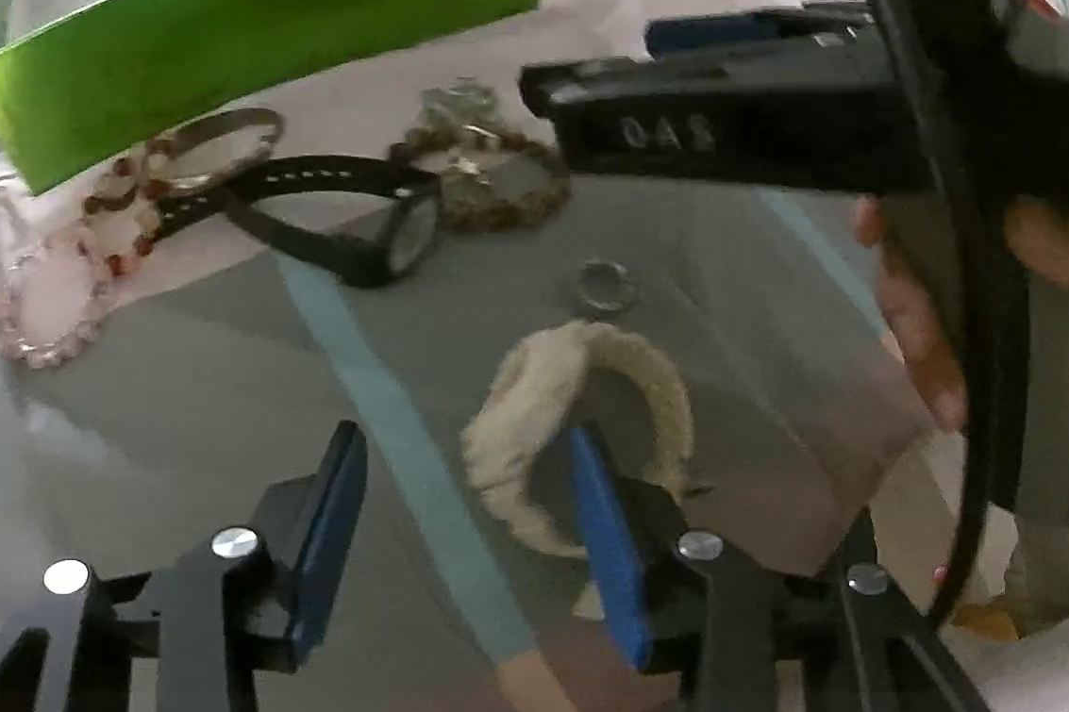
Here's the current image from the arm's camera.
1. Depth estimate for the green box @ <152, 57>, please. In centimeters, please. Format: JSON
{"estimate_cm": 19.4}
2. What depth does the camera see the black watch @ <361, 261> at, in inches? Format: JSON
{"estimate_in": 7.3}
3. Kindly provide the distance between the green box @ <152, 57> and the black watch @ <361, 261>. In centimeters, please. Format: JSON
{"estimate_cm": 12.4}
